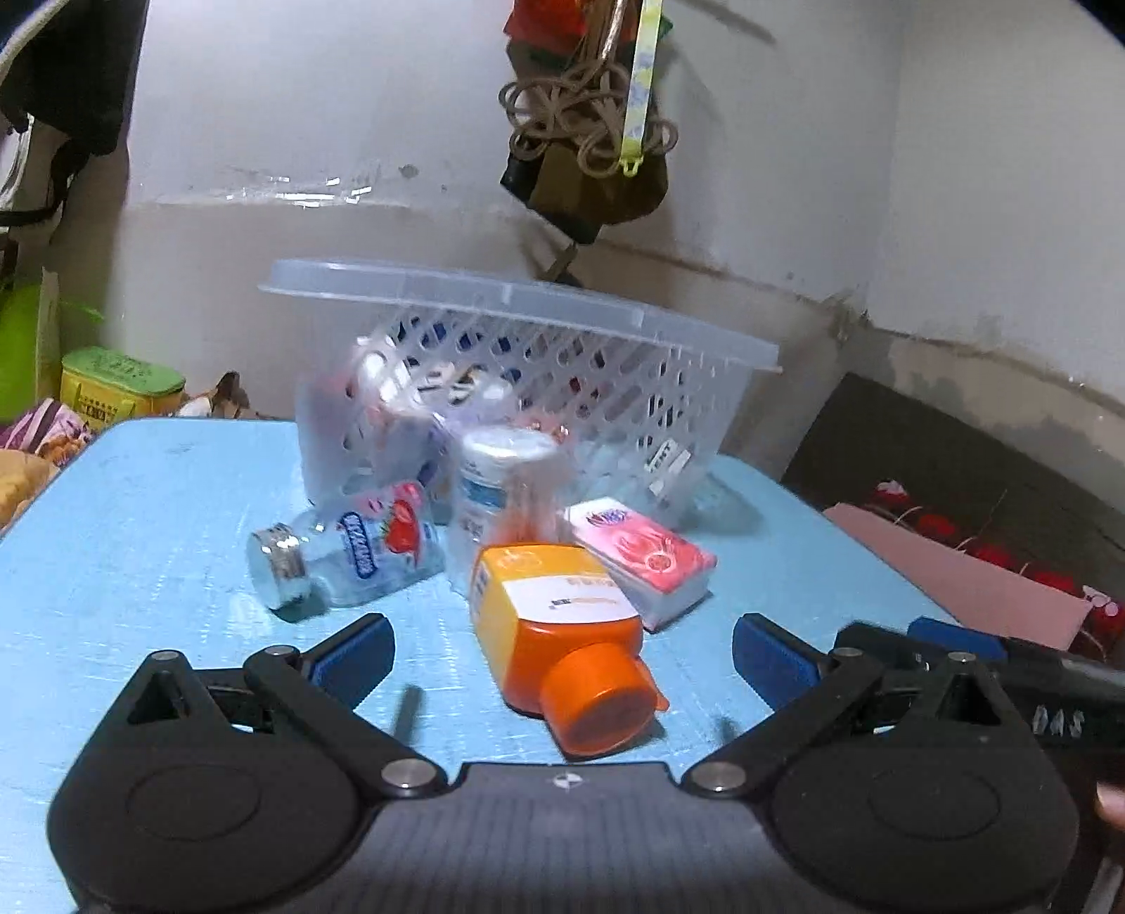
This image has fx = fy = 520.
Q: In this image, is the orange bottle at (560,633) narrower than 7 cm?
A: Yes.
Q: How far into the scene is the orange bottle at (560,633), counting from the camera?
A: Its depth is about 15.3 cm.
